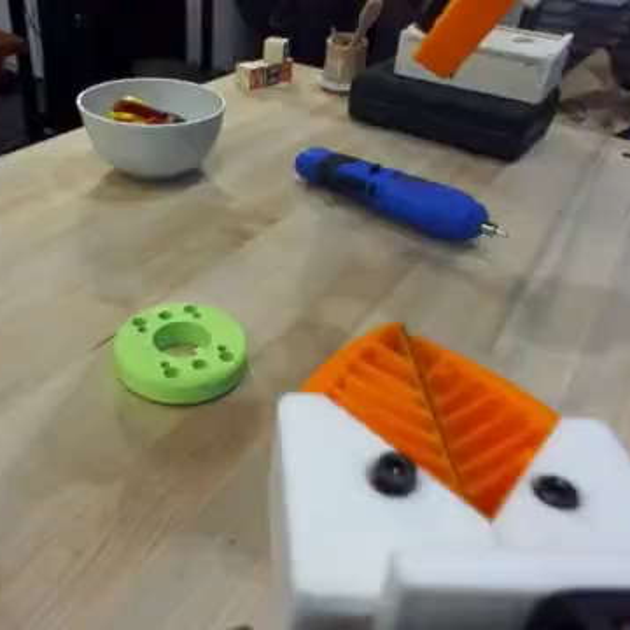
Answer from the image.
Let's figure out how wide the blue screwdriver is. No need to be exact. About 43 mm
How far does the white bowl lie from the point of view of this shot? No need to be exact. About 617 mm
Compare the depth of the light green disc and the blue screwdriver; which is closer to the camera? The light green disc
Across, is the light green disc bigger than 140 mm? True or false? False
